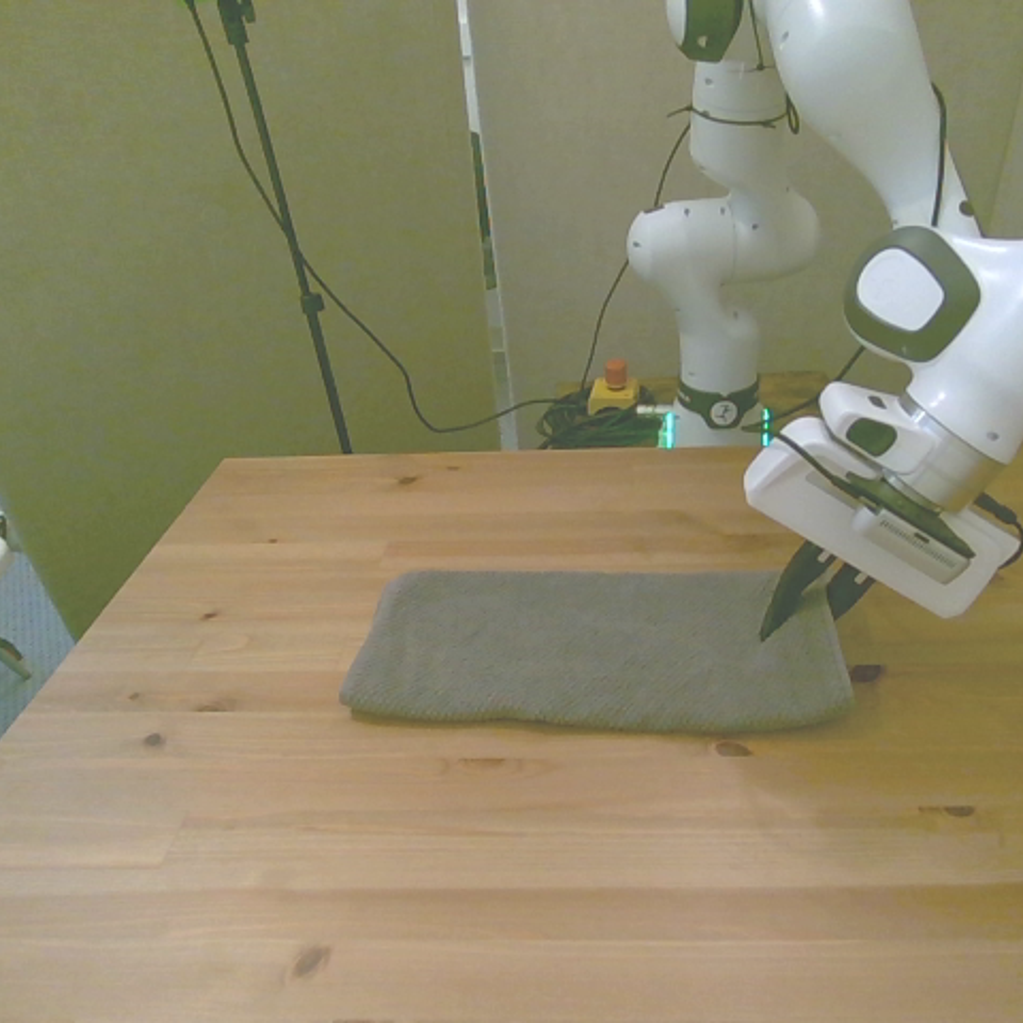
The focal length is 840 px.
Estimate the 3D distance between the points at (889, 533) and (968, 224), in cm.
27.2
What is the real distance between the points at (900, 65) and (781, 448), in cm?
32.0
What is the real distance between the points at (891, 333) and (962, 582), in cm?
19.4
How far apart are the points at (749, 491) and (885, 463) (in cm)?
9.5
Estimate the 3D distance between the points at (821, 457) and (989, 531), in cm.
13.7
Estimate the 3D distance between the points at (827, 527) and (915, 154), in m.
0.327
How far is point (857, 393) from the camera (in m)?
0.598
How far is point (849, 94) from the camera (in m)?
0.659
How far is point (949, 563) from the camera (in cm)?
61.8
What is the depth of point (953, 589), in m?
0.626
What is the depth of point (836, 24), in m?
0.638
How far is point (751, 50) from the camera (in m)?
0.803
